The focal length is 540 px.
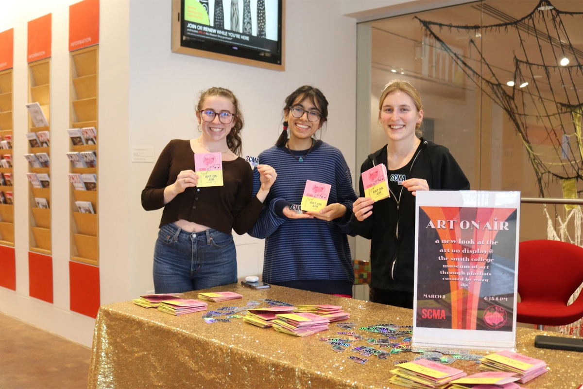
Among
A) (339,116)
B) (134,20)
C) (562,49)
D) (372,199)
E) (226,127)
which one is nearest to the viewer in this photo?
(372,199)

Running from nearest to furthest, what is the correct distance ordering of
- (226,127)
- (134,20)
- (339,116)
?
(226,127)
(134,20)
(339,116)

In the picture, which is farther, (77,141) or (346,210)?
(77,141)

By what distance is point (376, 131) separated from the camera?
536cm

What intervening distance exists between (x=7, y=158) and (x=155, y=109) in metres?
2.23

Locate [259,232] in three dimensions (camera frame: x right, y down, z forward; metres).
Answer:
(-0.15, 0.17, 2.51)

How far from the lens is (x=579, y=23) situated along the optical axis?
168 inches

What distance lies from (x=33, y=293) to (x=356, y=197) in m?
3.42

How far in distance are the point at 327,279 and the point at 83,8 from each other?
9.68 feet

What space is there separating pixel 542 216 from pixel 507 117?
0.89 meters

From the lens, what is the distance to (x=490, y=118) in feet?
15.6

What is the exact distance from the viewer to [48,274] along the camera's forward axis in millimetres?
4543

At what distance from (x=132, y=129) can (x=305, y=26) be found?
2.02m

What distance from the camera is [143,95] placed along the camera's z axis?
375cm

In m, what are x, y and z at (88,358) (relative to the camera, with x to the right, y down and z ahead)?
(-1.44, 1.16, 3.87)

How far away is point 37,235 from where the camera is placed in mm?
4754

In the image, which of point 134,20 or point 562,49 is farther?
point 562,49

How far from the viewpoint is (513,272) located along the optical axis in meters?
1.50

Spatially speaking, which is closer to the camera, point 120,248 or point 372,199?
point 372,199

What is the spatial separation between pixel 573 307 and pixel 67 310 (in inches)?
141

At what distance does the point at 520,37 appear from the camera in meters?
4.56

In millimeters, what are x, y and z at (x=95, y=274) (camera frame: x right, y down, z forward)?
(-1438, 588, 4004)

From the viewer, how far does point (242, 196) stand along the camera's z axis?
8.36 feet
